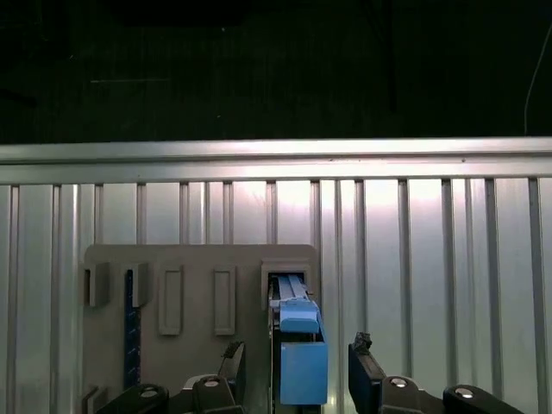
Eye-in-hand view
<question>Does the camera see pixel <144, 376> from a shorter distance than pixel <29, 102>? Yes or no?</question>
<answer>yes</answer>
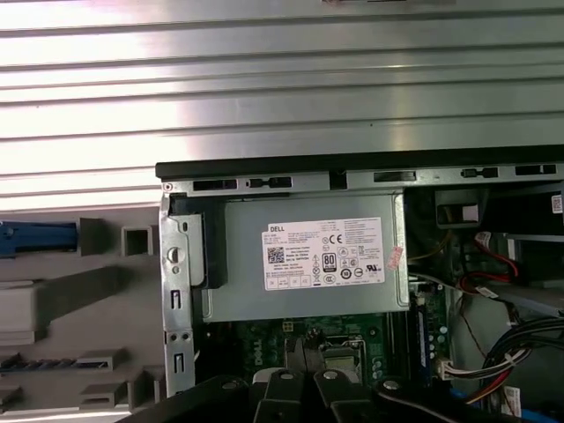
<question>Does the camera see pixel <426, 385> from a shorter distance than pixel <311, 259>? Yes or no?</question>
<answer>no</answer>
